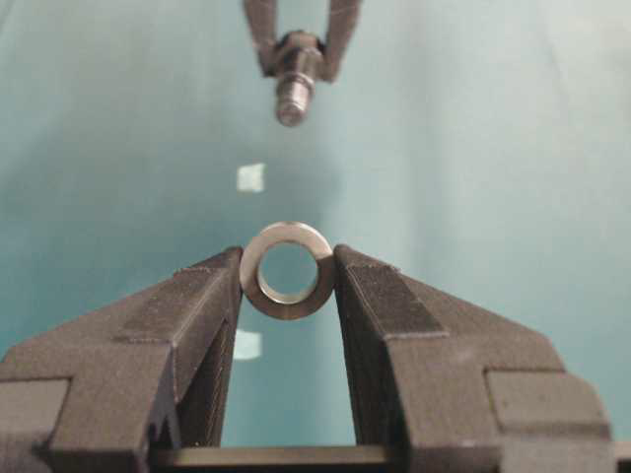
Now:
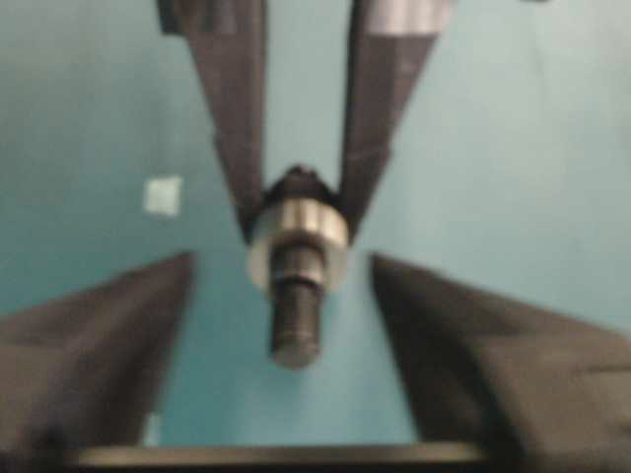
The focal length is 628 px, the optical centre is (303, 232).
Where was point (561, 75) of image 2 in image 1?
[565, 64]
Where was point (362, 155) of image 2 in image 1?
moved
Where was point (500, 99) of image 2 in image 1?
[513, 86]
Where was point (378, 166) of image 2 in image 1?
moved
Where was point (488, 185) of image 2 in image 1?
[507, 154]
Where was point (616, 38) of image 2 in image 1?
[613, 31]
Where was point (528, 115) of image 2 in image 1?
[538, 98]
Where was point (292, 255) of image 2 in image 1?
moved
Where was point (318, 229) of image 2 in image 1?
moved
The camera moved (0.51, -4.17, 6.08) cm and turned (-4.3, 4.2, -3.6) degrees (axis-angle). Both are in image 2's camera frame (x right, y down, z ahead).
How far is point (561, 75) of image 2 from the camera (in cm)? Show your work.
In image 1: (565, 64)
Lens distortion: small
With the camera's turn undone = (565, 64) rotated by (4.3, -4.2, 3.6) degrees = (529, 33)
Shift in y = 33 - 75 = -42 px
Pixels from centre = 33 - 232 = -199 px
Depth = (focal length * move down - pixels from centre * move ahead) / shift = (628 * (-4.17) - (-199) * 6.08) / (-42) = (-2618.76 - (-1209.92)) / (-42) = -1408.84 / (-42) = 33.5 cm
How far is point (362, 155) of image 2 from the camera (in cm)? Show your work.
In image 1: it moved, so can't triangulate
Depth by eye ~ 11.6 cm
